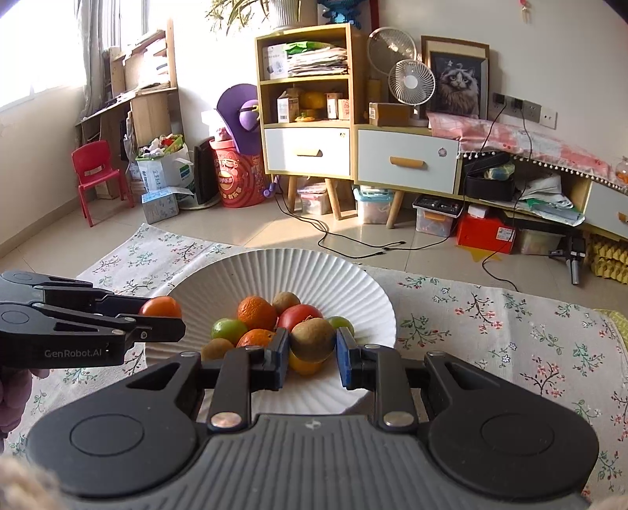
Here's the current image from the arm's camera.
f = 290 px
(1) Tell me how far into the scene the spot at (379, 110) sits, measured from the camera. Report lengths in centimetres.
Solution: Approximately 86.4 centimetres.
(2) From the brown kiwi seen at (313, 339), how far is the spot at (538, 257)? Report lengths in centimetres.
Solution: Just about 118.0 centimetres.
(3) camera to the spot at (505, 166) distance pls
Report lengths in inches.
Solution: I'd estimate 30.0 inches.
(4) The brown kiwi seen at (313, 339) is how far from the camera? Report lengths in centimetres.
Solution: It's roughly 13.7 centimetres from the lens.
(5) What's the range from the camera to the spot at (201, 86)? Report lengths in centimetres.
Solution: That's 135.0 centimetres.
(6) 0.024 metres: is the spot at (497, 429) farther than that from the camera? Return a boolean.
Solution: True
